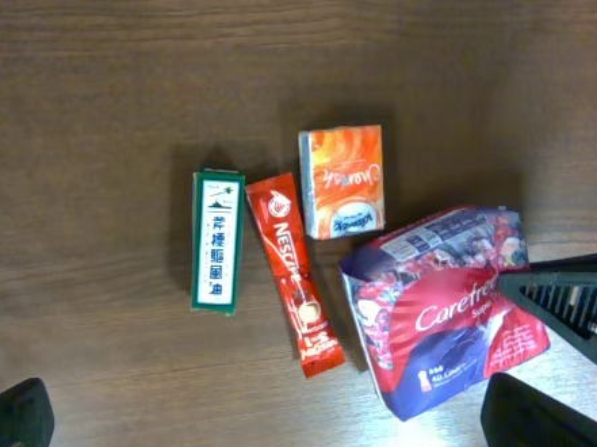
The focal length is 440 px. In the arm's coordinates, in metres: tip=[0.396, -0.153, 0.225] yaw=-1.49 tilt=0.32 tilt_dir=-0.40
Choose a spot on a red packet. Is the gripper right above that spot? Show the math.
Red packet: at (271, 194)
Where the gripper would land: (222, 243)
Offset right in the image ≈ 0.036 m
Offset up in the image ≈ 0.032 m
Image right, in the arm's axes = (cos(yaw), sin(yaw)) = (cos(-1.49), sin(-1.49)) = (0.081, -0.997)
Image up, in the arm's axes = (-sin(yaw), cos(yaw)) = (0.997, 0.081)
Move = offset right · image right + offset up · image up = 0.036 · (0.081, -0.997) + 0.032 · (0.997, 0.081) = (0.035, -0.033) m
New position = tip + move = (0.396, -0.153) + (0.035, -0.033) = (0.431, -0.186) m
Distance to move = √(0.035² + (-0.033)²) = 0.048 m
Lined up (within 0.02 m)? 0.048 ≥ 0.02, so no
